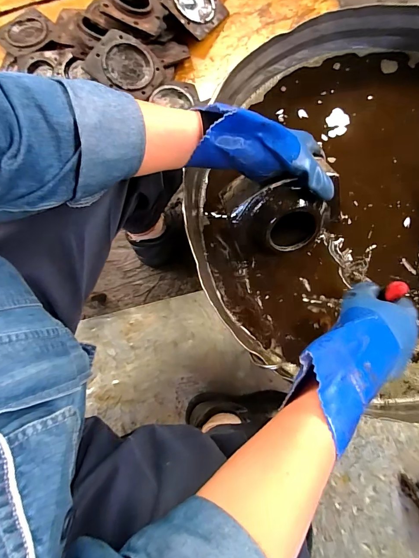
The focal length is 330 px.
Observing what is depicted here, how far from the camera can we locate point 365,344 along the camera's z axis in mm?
285

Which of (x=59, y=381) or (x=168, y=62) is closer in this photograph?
(x=59, y=381)

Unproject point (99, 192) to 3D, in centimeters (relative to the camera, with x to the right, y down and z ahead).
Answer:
(-10.8, -9.5, 35.7)

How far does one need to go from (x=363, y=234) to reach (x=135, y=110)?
0.352m

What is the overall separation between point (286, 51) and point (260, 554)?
22.80 inches

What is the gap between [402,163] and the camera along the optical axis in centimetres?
44.9

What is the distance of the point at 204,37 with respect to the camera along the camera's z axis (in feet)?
2.783

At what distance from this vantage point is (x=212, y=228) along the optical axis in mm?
511

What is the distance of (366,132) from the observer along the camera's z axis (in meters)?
0.463

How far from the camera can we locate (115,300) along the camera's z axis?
0.841 meters

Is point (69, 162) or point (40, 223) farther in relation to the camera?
point (40, 223)

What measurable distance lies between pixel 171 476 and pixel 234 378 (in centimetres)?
43.2

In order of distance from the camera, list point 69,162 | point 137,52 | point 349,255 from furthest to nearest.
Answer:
point 137,52
point 349,255
point 69,162

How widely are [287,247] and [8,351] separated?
34.8cm

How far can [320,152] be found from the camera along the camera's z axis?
0.439 m

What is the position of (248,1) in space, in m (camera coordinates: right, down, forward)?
(0.118, -0.797, 0.850)

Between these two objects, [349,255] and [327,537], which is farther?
[327,537]

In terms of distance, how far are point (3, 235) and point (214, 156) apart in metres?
0.247

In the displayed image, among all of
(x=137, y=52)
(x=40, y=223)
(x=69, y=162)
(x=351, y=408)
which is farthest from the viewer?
(x=137, y=52)

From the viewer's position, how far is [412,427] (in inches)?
26.55

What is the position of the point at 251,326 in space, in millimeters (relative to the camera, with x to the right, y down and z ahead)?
(71, 65, 494)

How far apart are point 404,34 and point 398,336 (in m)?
0.469

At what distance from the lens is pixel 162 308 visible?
0.799 meters
